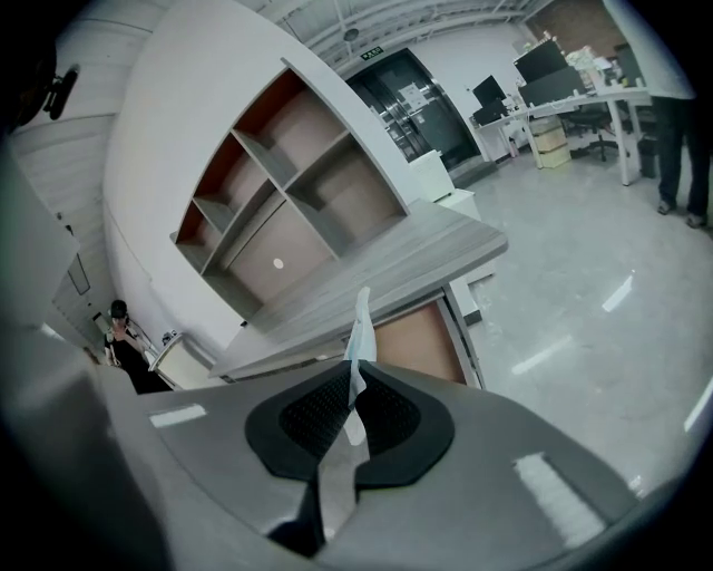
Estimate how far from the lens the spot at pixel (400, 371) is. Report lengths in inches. roughly 3.4 inches
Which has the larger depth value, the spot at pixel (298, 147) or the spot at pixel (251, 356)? the spot at pixel (298, 147)
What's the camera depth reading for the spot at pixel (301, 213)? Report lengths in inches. roughly 18.1 inches
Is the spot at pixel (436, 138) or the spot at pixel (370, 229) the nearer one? the spot at pixel (370, 229)
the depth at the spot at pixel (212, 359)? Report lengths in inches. roughly 55.5 inches
